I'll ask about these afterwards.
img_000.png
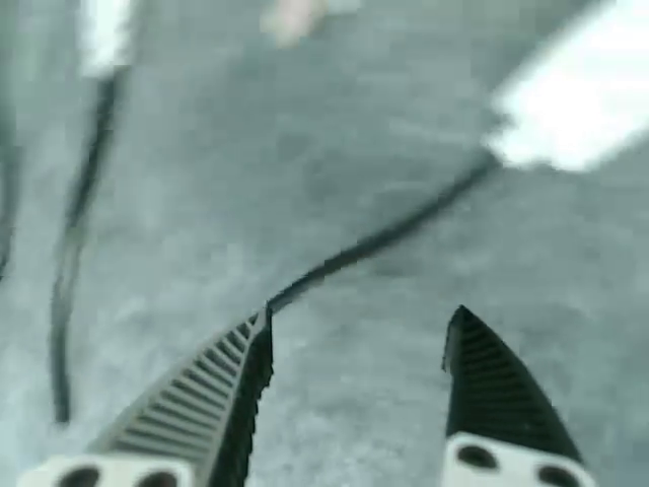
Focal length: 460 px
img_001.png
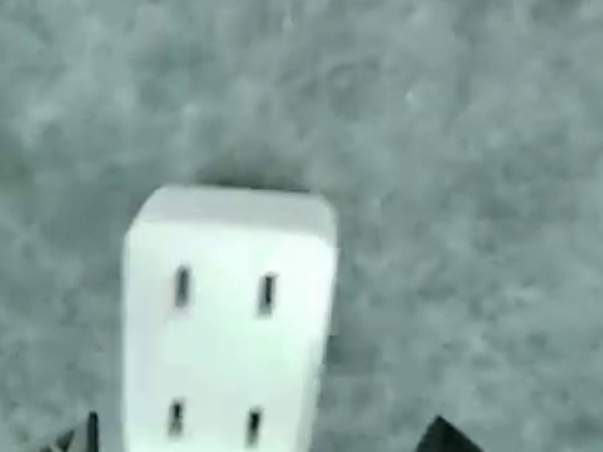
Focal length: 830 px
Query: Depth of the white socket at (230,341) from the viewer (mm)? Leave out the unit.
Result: 122
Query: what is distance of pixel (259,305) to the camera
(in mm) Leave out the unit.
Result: 121
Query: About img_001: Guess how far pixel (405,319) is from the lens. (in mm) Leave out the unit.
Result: 145
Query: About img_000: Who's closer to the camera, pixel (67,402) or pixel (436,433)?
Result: pixel (436,433)
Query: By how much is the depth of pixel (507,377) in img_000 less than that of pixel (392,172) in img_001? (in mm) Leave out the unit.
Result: 44
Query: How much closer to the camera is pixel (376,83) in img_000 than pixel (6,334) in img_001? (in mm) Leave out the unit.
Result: 20
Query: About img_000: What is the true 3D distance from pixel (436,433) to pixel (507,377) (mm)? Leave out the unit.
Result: 71
